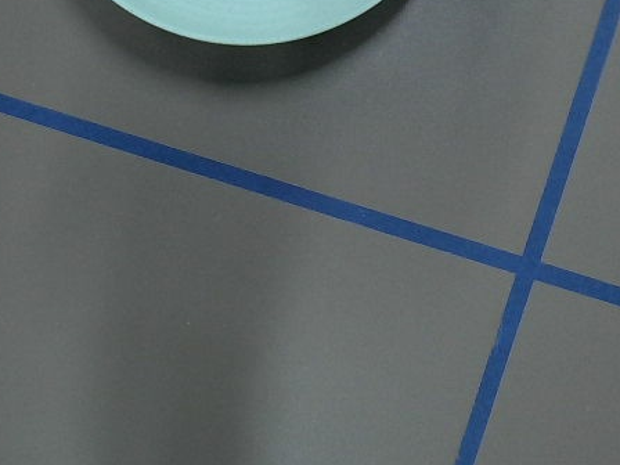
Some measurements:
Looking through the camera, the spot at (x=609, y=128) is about 35.8cm away.
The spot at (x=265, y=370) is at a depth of 35.6cm.
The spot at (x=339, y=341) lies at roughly 35.7cm from the camera.
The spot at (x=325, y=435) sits 35.8cm from the camera.
